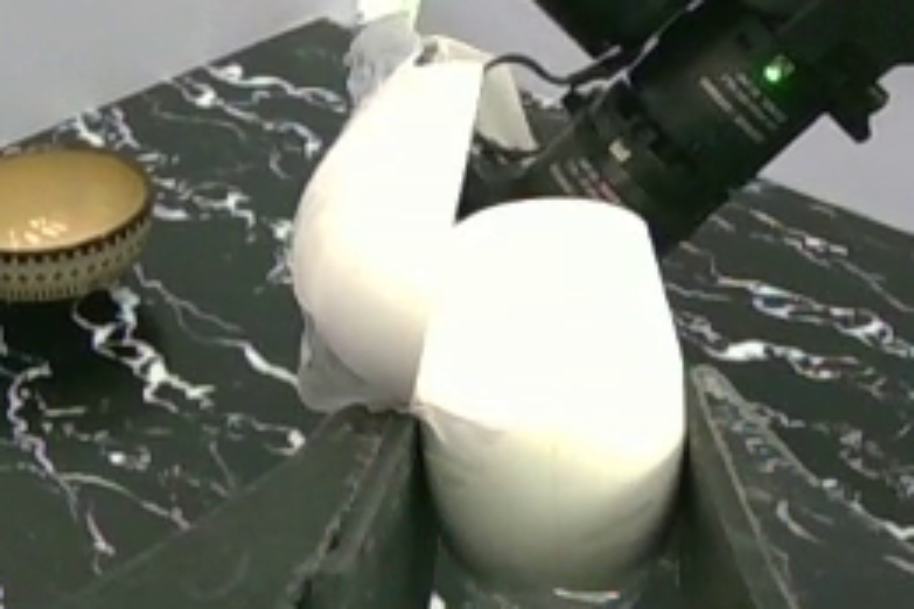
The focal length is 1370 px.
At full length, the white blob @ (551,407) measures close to 4 cm.
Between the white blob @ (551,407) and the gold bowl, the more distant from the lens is the gold bowl.
